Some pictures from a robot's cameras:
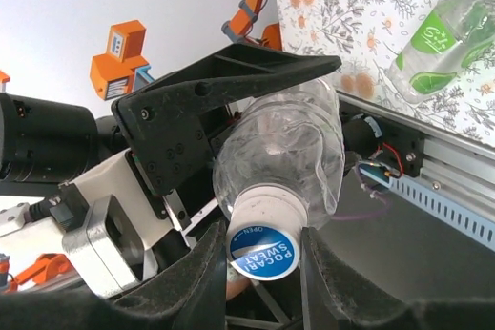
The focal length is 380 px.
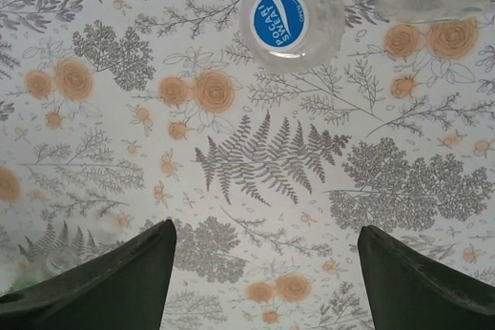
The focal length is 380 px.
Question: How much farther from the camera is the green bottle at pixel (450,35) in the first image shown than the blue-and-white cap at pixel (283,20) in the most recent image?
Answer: 6.4 inches

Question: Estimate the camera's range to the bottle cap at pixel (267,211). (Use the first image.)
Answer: 5.3 inches

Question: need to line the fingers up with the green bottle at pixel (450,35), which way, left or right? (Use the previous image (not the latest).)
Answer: Right

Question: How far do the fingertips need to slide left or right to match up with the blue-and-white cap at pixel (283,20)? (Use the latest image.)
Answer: 0.3 inches right

